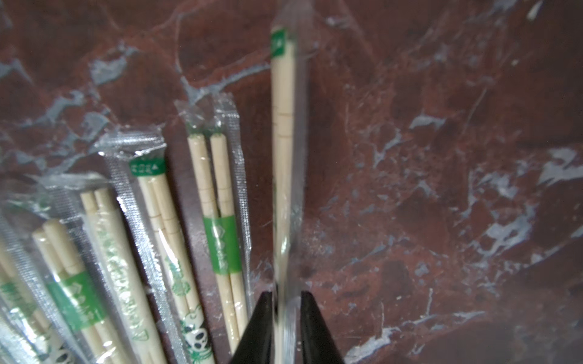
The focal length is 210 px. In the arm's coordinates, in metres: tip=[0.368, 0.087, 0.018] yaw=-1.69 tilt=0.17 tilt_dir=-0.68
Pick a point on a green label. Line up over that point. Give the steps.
Green label: pixel (76, 296)
Spot straight below the gripper: (285, 286)
Offset right in the picture ≈ -0.093 m
Offset up in the picture ≈ 0.005 m, after correcting for the viewing angle (in raw pixels, the point is below the landing spot)
Picture right, in the arm's axes = (cos(yaw), sin(yaw)) = (cos(-1.69), sin(-1.69)) = (-0.119, -0.993)
Picture up, in the arm's axes = (-sin(yaw), cos(yaw)) = (0.993, -0.119)
Move = offset right × picture right + offset up × picture up = -0.093 × (-0.119, -0.993) + 0.005 × (0.993, -0.119) = (0.016, 0.092) m
Target = tip + move = (0.368, 0.087) + (0.016, 0.092) = (0.384, 0.179) m
Length of the move = √(0.016² + 0.092²) = 0.093 m
Lined up before moving (within 0.02 m)? 0.093 ≥ 0.02, so no
